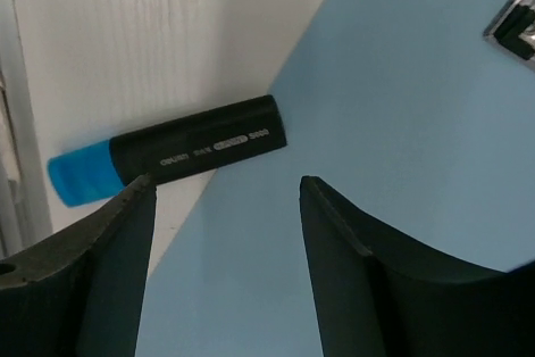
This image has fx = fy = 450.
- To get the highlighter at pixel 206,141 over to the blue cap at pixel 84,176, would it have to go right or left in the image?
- left
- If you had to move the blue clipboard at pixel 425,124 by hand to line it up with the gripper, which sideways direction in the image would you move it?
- left
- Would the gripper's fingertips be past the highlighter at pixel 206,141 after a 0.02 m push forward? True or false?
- false
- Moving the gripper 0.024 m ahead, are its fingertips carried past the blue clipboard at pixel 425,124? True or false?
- false
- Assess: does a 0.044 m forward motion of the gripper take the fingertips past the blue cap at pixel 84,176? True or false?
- true
